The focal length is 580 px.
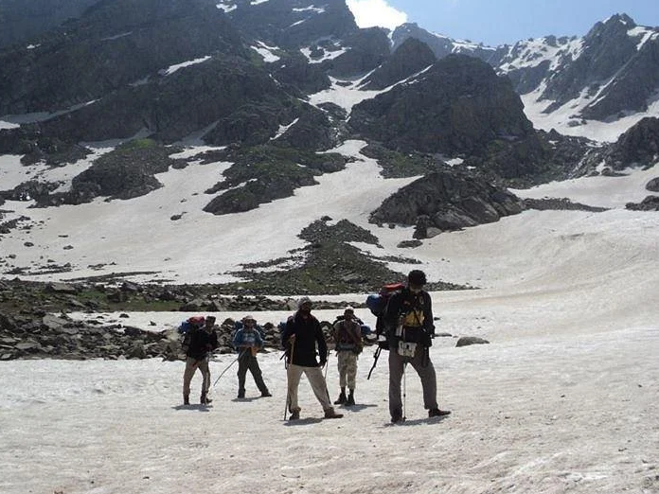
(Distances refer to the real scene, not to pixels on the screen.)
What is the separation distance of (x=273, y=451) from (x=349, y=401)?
5438 millimetres

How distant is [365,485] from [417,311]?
4247 mm

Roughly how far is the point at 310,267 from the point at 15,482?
51.8 m

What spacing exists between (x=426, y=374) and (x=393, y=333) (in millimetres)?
973

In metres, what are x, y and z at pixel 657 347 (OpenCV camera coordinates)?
(9.15, 2.82, 16.23)

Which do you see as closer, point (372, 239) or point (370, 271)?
point (370, 271)

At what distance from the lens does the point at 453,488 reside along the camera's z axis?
6.32m

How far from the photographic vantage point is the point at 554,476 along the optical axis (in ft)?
20.1

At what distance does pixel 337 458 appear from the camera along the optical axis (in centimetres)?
819

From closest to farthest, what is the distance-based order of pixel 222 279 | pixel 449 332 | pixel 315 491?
1. pixel 315 491
2. pixel 449 332
3. pixel 222 279

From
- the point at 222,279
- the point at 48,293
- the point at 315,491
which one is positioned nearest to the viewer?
the point at 315,491

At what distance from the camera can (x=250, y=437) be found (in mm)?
10517

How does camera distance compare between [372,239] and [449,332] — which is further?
[372,239]

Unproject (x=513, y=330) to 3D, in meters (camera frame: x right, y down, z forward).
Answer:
(9.22, 4.20, 29.13)

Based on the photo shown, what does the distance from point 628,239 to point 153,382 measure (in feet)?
185

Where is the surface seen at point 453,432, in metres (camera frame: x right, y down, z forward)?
(1.91, 2.87, 8.98)

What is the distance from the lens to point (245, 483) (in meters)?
7.49

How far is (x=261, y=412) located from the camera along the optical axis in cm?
1379

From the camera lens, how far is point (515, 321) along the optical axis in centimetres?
3185

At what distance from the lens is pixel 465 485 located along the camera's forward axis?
6362 millimetres

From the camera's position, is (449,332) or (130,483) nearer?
(130,483)

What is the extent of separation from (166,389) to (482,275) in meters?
49.5

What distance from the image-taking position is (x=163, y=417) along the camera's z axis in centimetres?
1313
